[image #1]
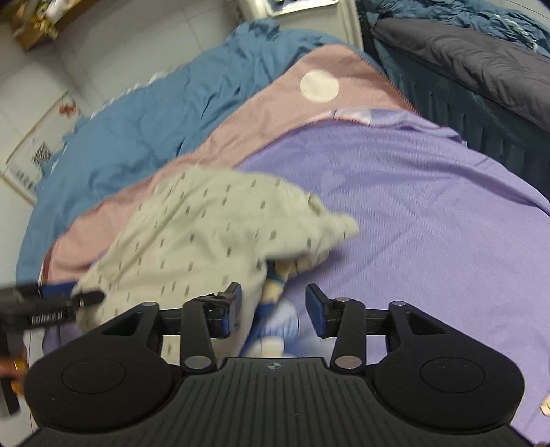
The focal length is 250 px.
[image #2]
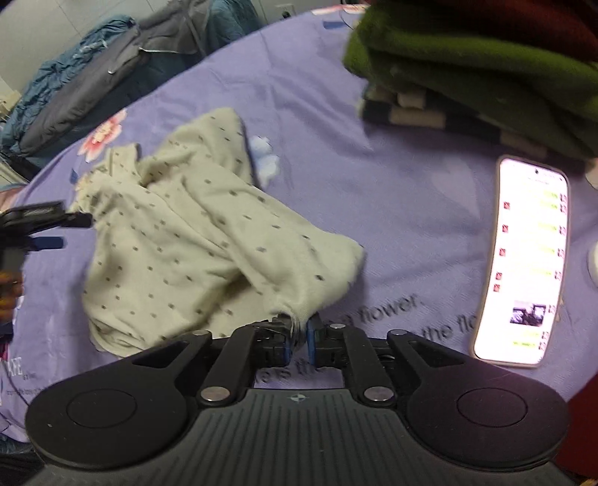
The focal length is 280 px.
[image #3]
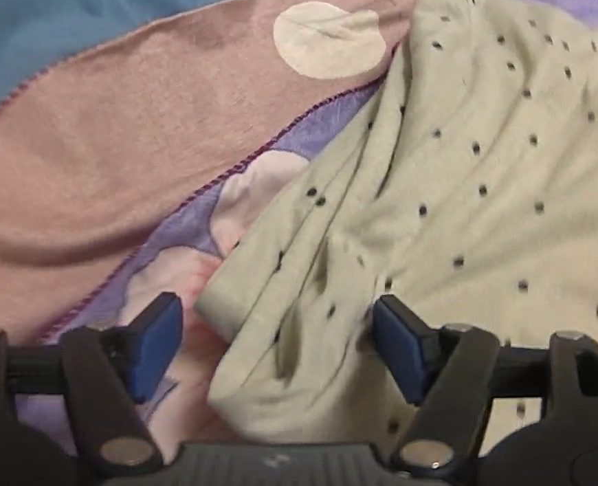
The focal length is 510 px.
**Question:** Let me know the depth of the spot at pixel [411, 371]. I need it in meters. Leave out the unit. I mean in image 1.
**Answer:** 0.049

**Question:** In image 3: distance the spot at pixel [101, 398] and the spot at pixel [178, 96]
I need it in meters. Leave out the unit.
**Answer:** 0.187

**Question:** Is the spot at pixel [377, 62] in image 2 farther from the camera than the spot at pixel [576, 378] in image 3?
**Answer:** Yes.

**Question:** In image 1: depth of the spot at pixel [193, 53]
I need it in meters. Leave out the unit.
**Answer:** 0.998

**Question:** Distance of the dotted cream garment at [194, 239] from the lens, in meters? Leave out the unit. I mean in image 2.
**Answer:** 0.204

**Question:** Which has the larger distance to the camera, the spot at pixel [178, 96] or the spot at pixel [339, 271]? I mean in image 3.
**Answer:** spot at pixel [178, 96]

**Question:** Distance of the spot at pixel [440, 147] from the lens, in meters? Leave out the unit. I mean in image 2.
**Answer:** 0.228

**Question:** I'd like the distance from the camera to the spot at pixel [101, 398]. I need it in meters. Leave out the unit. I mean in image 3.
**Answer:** 0.075

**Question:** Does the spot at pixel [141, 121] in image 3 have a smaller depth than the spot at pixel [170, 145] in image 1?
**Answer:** Yes.

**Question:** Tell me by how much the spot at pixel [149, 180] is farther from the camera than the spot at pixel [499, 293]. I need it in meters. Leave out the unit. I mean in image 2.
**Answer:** 0.154

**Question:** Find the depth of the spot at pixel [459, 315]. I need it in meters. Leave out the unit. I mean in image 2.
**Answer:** 0.187

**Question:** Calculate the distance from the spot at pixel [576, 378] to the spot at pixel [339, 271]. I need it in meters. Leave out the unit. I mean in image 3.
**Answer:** 0.098

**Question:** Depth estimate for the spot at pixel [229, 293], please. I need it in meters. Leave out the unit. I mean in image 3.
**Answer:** 0.165

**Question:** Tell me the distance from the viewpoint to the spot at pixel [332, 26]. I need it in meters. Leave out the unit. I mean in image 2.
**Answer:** 0.355

